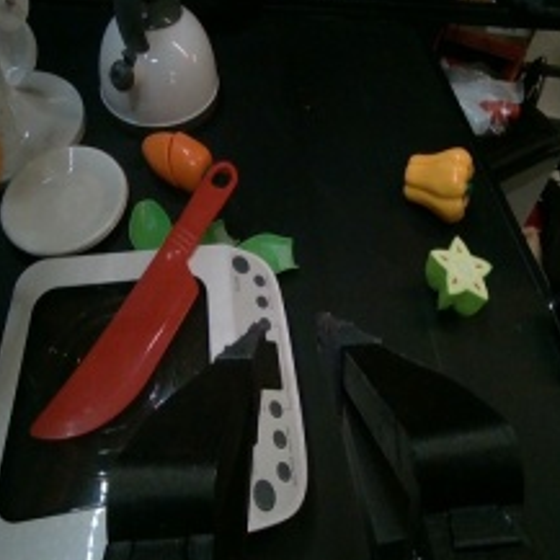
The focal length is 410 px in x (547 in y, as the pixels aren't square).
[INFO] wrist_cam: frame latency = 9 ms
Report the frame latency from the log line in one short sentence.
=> The frame latency is 9 ms.
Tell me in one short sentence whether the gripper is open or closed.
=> The gripper is open.
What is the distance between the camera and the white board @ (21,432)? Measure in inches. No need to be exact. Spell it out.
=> nine inches
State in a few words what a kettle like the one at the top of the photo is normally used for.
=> Boiling water
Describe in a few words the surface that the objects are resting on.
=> A black tabletop
